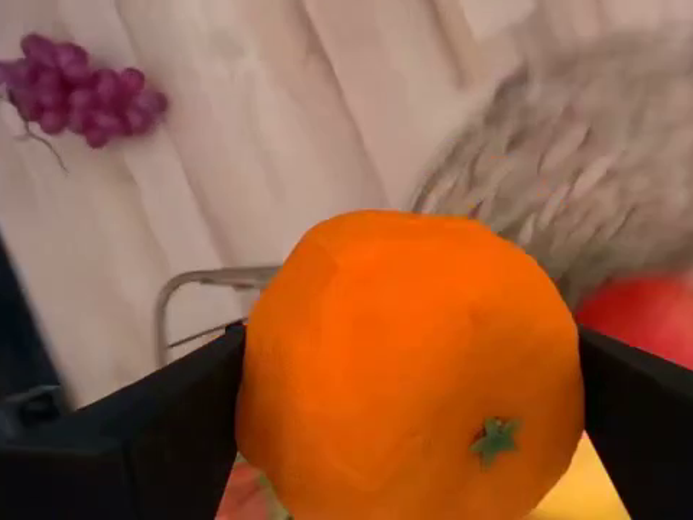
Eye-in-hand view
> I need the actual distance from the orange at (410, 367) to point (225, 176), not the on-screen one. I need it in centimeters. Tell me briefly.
Somewhere around 31.0 centimetres.
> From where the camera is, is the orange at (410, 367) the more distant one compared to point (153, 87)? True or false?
false
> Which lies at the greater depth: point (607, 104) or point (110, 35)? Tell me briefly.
Point (110, 35) is the farther one.
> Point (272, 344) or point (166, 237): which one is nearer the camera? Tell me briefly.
That's point (272, 344).
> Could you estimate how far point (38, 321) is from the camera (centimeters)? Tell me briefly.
The depth is 42.6 centimetres.
